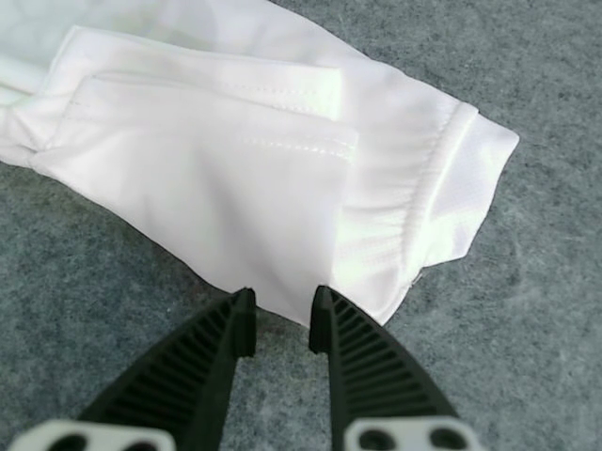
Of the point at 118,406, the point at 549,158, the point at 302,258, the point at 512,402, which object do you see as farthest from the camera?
the point at 549,158

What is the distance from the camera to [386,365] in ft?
0.31

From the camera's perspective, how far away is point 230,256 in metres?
0.15

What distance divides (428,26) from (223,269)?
157 millimetres

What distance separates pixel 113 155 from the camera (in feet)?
0.49

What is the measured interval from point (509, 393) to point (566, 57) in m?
0.16

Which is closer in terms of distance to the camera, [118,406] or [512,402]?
[118,406]

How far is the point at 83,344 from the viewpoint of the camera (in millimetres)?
159

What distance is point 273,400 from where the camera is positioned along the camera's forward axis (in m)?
0.16

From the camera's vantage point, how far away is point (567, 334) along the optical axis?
0.17 metres

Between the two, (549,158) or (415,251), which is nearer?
(415,251)

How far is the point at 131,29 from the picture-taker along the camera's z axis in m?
0.19

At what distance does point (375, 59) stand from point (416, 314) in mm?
119

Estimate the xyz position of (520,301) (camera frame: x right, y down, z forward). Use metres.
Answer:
(0.089, 0.031, 0.170)

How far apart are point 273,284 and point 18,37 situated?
0.529 feet

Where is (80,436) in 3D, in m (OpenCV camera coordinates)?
(-0.036, 0.036, 0.071)

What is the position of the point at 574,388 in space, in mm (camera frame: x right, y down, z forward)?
(105, 63, 161)

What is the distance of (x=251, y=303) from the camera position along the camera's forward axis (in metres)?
0.12

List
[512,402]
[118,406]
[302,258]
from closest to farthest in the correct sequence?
[118,406] → [302,258] → [512,402]

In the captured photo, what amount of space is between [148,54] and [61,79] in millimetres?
33

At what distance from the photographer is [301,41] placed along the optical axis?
18.3cm

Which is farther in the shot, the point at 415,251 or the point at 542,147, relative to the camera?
the point at 542,147

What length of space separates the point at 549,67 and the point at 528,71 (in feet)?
0.04
